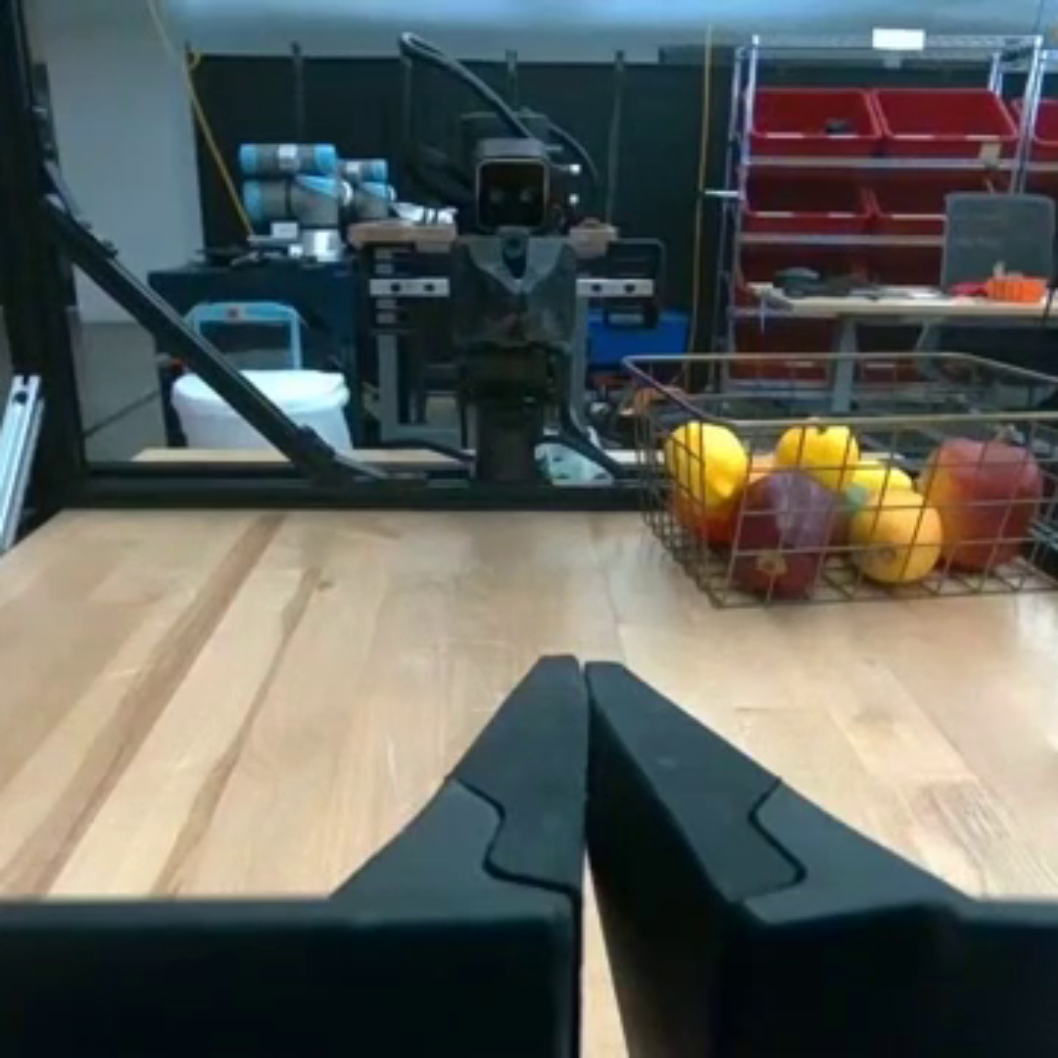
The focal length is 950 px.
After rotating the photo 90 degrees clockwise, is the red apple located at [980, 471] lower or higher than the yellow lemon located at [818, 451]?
lower
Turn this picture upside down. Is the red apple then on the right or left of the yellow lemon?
left
